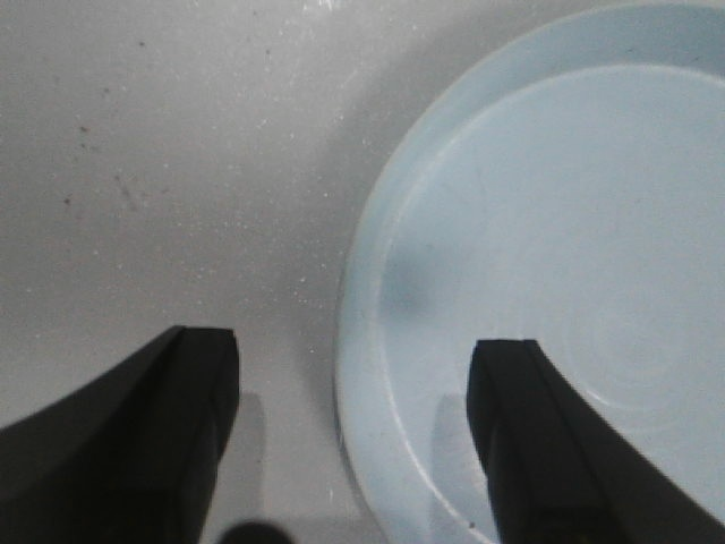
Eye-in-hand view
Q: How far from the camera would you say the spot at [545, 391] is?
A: 9.4 cm
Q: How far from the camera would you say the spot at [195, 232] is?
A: 15.8 cm
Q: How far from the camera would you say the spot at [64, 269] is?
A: 15.5 cm
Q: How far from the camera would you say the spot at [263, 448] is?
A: 16.0 cm
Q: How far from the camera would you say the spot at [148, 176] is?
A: 15.7 cm
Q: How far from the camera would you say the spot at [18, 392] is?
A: 15.4 cm
